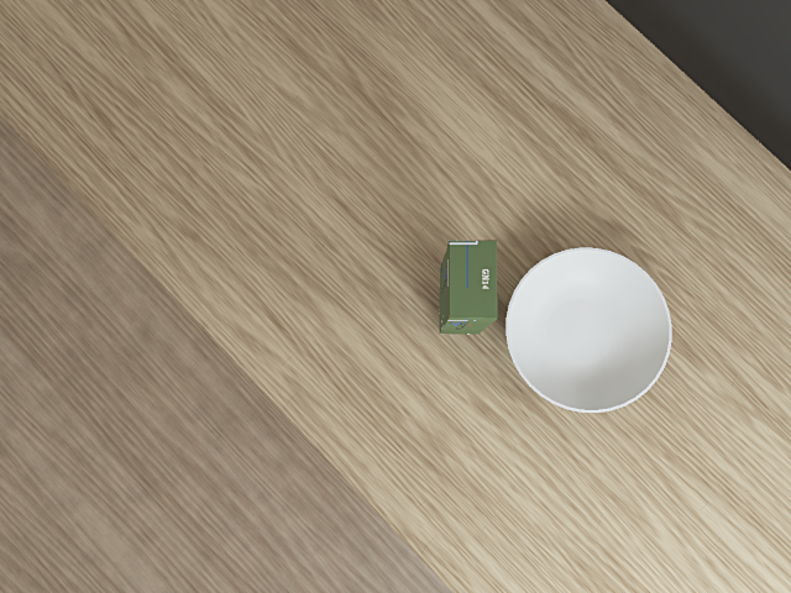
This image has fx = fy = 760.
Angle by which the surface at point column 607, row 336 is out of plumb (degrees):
90
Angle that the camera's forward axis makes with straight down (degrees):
8
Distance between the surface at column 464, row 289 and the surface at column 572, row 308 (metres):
0.224
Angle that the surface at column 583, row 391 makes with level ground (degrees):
38
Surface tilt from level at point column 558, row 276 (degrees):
39
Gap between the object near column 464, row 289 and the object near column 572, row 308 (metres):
0.027
